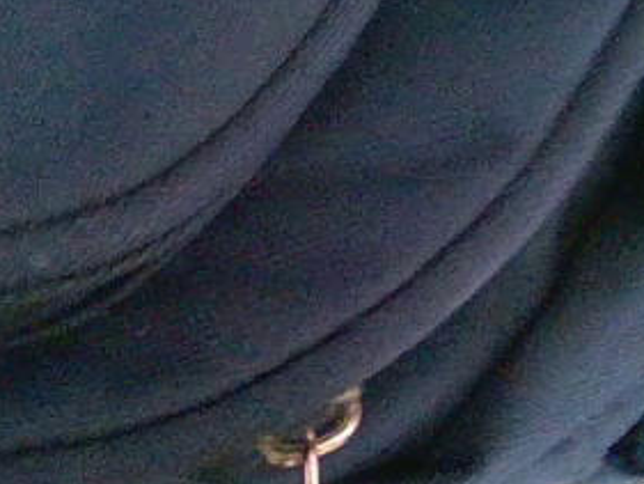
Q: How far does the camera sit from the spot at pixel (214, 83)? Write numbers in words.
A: Three inches.
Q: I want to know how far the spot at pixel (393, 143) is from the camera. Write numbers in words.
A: Four inches.
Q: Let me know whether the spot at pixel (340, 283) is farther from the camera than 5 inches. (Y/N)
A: N.
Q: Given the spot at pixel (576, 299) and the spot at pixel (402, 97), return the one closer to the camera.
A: The spot at pixel (402, 97).
